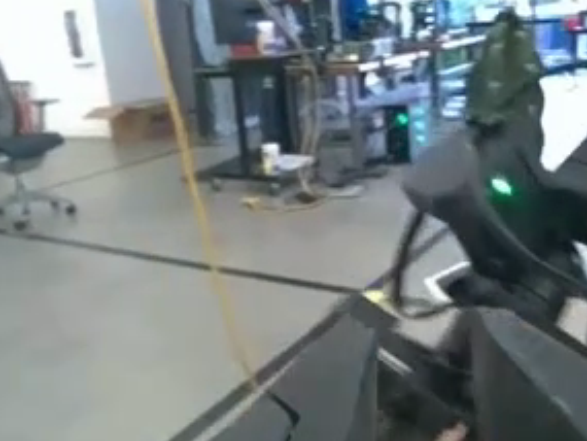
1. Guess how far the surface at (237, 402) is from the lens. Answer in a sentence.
The distance between the camera and the surface at (237, 402) comes out to 234 centimeters.
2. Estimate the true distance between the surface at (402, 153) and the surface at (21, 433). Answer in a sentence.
The vector from the surface at (402, 153) to the surface at (21, 433) has a length of 385 centimeters.
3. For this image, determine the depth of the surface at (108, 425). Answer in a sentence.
The distance between the camera and the surface at (108, 425) comes out to 229 centimeters.
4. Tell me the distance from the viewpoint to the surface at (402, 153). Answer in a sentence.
The depth at the surface at (402, 153) is 545 centimeters.
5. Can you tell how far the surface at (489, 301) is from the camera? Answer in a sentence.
From the lens, the surface at (489, 301) is about 38 centimeters away.
